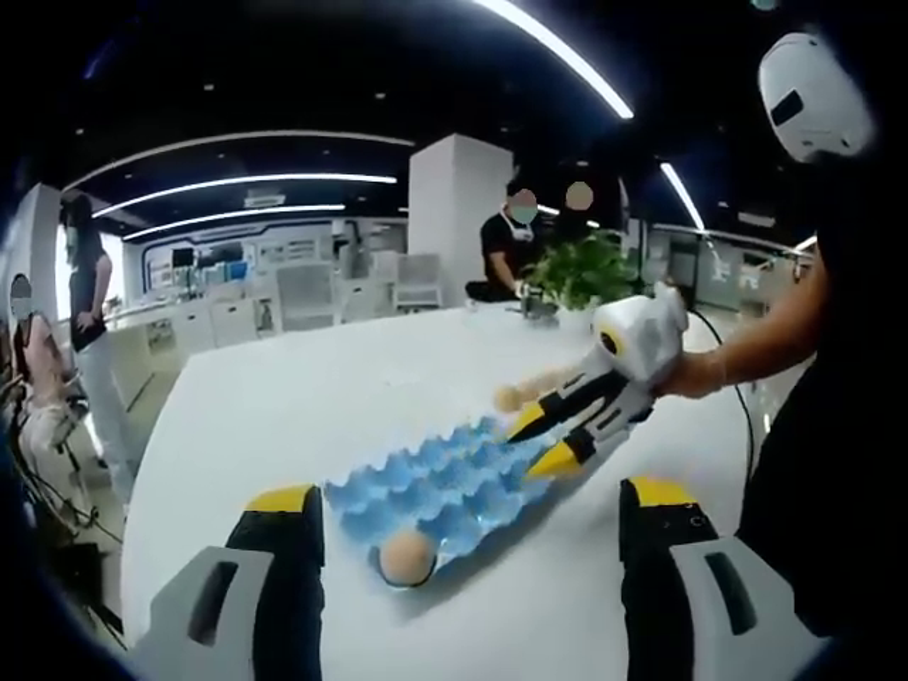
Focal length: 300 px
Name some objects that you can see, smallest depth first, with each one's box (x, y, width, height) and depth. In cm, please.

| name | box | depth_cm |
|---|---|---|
| brown egg | [379, 529, 58, 57] | 17.5 |
| blue egg tray | [323, 417, 232, 159] | 27.6 |
| brown egg | [494, 386, 28, 27] | 42.0 |
| green potted plant | [526, 233, 105, 95] | 87.1 |
| white chair | [277, 261, 62, 71] | 184.4 |
| white cabinet | [210, 299, 48, 49] | 195.0 |
| white cabinet | [338, 278, 55, 45] | 263.8 |
| white chair | [393, 254, 50, 58] | 311.6 |
| black monitor | [211, 241, 33, 21] | 400.5 |

